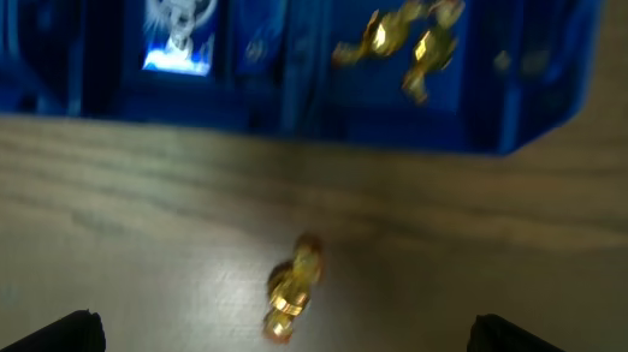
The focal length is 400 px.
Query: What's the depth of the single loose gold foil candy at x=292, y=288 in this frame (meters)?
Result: 0.208 metres.
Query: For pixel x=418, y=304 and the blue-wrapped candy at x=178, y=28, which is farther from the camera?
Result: Pixel x=418, y=304.
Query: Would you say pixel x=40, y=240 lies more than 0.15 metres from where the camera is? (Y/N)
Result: Y.
